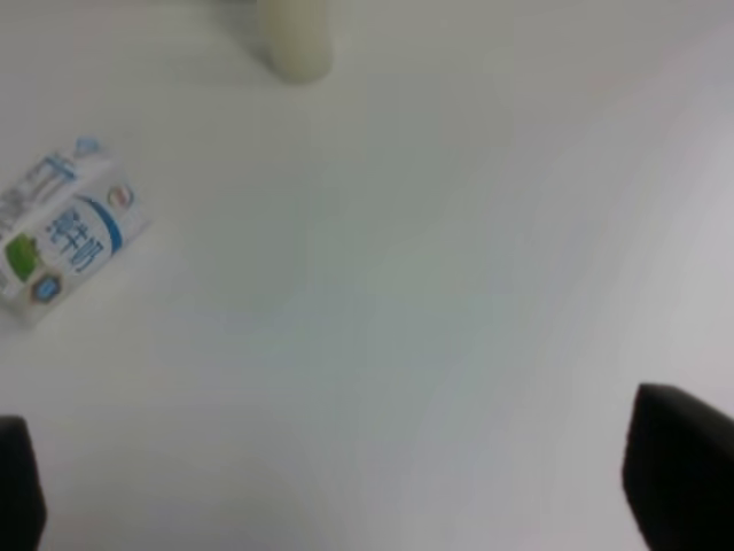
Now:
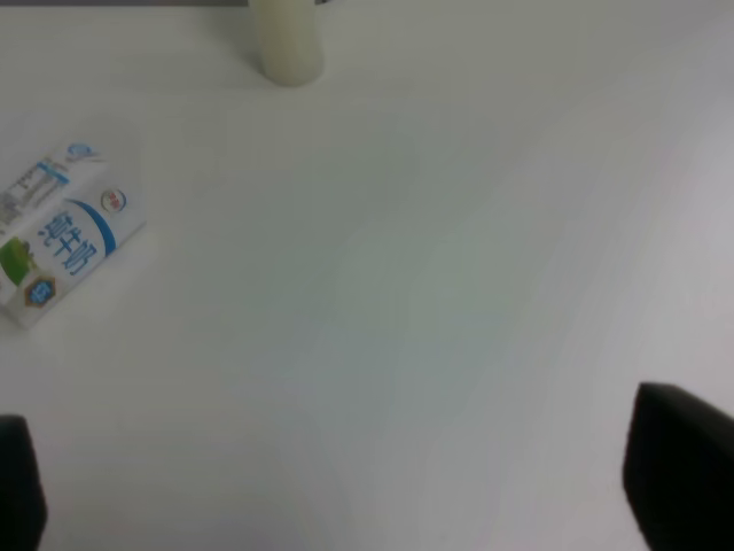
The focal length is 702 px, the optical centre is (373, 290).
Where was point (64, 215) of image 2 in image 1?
[72, 211]
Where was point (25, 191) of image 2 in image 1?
[33, 186]
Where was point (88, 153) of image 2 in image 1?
[95, 148]
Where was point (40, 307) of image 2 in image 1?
[46, 303]
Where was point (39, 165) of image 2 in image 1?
[47, 160]
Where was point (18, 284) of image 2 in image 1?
[25, 280]
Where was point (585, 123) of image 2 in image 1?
[596, 124]
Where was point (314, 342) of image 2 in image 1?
[322, 342]
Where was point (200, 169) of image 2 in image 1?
[207, 166]
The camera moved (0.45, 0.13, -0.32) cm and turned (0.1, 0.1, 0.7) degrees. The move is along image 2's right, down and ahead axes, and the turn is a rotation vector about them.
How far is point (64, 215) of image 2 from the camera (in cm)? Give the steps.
In image 1: (72, 211)
Lens distortion: small
Corrected for the turn = (72, 211) rotated by (-0.1, -0.1, -0.7) degrees = (70, 216)
Parallax in x = 70 - 64 = 6 px, too small to triangulate
Depth by eye ≈ 42.4 cm
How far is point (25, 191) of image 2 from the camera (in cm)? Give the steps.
In image 1: (33, 186)
Lens distortion: small
Corrected for the turn = (33, 186) rotated by (-0.1, -0.1, -0.7) degrees = (30, 191)
Parallax in x = 30 - 25 = 5 px, too small to triangulate
Depth by eye ≈ 42.3 cm
